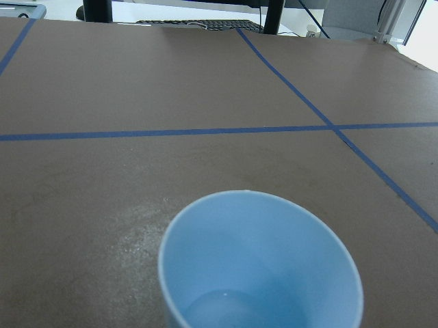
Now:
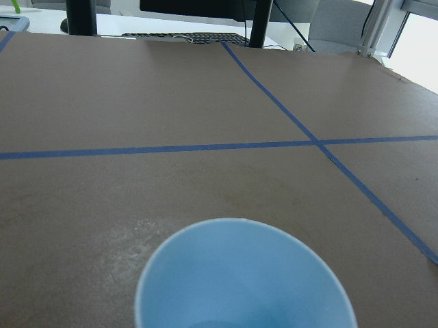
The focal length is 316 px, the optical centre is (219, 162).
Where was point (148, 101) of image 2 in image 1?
[167, 86]
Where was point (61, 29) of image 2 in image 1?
[77, 17]
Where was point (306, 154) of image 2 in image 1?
[322, 139]
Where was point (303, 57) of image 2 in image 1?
[318, 43]
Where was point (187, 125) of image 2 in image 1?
[206, 109]
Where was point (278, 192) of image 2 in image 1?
[295, 174]
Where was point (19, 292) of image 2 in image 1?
[59, 258]
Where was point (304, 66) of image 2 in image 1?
[319, 53]
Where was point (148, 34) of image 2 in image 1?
[162, 21]
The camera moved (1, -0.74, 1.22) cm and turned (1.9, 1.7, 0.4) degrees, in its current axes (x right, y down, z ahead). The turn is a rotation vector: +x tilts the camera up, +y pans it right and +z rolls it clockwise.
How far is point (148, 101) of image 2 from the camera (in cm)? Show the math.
In image 1: (167, 86)
Lens distortion: small
With the camera's turn undone = (167, 86) rotated by (-1.9, -1.7, -0.4) degrees = (157, 97)
Disparity in x = 157 - 148 = 9 px, too small to triangulate
Estimated depth ≈ 41.9 cm
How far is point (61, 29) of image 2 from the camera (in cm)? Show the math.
In image 1: (77, 17)
Lens distortion: small
With the camera's turn undone = (77, 17) rotated by (-1.9, -1.7, -0.4) degrees = (67, 29)
Disparity in x = 67 - 61 = 6 px, too small to triangulate
Estimated depth ≈ 94.4 cm
